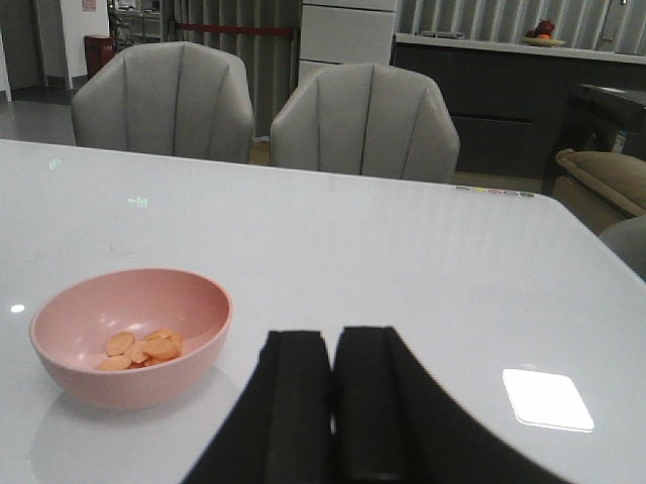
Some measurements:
**Question:** Which is further into the scene, point column 271, row 413 or point column 355, row 294? Answer in a sentence.
**Answer:** Of point column 271, row 413 and point column 355, row 294, the more distant from the viewpoint is point column 355, row 294.

**Question:** Which of point column 309, row 203 and point column 412, row 130 is at the front, depth-wise? Answer in a sentence.
**Answer:** Of the two, point column 309, row 203 and point column 412, row 130, the one nearest the camera is point column 309, row 203.

**Question:** Between point column 198, row 146 and point column 121, row 153, which is nearer the lens? Answer in a sentence.
**Answer:** Of point column 121, row 153 and point column 198, row 146, the camera is closer to point column 121, row 153.

**Question:** Has point column 109, row 237 got more than 300 mm of space between it and the camera? True or false?
**Answer:** true

**Question:** distance between point column 309, row 203 and point column 109, row 237 in mm? Answer in a sentence.
**Answer:** Measured point to point, point column 309, row 203 and point column 109, row 237 are 294 mm apart.

